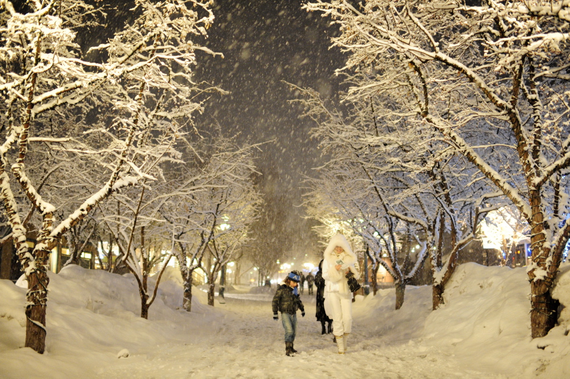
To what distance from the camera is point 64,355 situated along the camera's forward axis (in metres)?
7.27

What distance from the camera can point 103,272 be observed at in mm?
14227

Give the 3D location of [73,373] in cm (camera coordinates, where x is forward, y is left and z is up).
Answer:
(660, 325, -284)

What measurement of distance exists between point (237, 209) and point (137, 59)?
10.7m

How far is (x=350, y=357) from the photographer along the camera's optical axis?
8406 mm

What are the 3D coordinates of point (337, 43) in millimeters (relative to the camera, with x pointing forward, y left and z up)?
(7316, -889, 2499)

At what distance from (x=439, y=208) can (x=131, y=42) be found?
30.1 ft

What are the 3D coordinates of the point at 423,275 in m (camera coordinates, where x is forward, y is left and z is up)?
(33.28, -10.74, -6.66)

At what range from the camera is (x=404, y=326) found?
42.5 feet

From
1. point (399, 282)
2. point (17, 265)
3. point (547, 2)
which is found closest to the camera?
point (547, 2)

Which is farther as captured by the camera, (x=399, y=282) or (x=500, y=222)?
(x=500, y=222)

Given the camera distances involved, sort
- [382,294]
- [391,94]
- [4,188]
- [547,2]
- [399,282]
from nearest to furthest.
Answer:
[547,2] < [4,188] < [391,94] < [399,282] < [382,294]

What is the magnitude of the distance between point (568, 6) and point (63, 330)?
9.59 m

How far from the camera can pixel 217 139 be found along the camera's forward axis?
70.4 feet

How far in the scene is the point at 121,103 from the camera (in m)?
6.87

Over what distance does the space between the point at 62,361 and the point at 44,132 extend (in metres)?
8.61

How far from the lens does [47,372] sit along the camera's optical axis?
6.19 meters

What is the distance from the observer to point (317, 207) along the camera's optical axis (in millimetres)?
35250

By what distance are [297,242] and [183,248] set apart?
38.8 meters

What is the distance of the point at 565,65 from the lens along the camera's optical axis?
23.6 feet

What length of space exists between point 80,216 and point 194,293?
59.4ft

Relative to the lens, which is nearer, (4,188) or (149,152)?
(4,188)

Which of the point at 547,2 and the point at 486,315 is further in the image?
the point at 486,315
